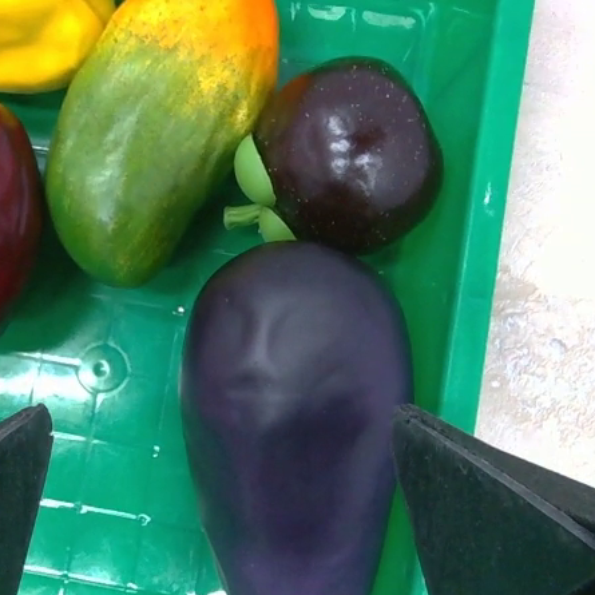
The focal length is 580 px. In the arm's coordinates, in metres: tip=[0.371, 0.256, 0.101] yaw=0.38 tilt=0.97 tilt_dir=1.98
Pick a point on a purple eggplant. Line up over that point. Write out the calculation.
Purple eggplant: at (337, 161)
Where the gripper would land: (224, 430)
Gap right in the image ≈ 0.034 m
Gap up in the image ≈ 0.081 m
Image right, in the arm's axes = (cos(yaw), sin(yaw)) = (cos(0.38), sin(0.38)) = (0.929, 0.371)
Image up, in the arm's axes = (-sin(yaw), cos(yaw)) = (-0.371, 0.929)
Move = gap right × image right + gap up × image up = 0.034 × (0.929, 0.371) + 0.081 × (-0.371, 0.929) = (0.002, 0.088) m
Goal = tip + move = (0.371, 0.256) + (0.002, 0.088) = (0.373, 0.344) m
Distance to move = √(0.002² + 0.088²) = 0.088 m
Lined up already (within 0.02 m)? 0.088 ≥ 0.02, so no
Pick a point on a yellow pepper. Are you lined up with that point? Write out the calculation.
Yellow pepper: at (11, 46)
Where the gripper would land: (224, 430)
Gap right in the image ≈ -0.072 m
Gap up in the image ≈ 0.128 m
Image right, in the arm's axes = (cos(yaw), sin(yaw)) = (cos(0.38), sin(0.38)) = (0.929, 0.371)
Image up, in the arm's axes = (-sin(yaw), cos(yaw)) = (-0.371, 0.929)
Move = gap right × image right + gap up × image up = -0.072 × (0.929, 0.371) + 0.128 × (-0.371, 0.929) = (-0.114, 0.092) m
Goal = tip + move = (0.371, 0.256) + (-0.114, 0.092) = (0.257, 0.348) m
Distance to move = √((-0.114)² + 0.092²) = 0.146 m
Lined up (within 0.02 m)? 0.146 ≥ 0.02, so no
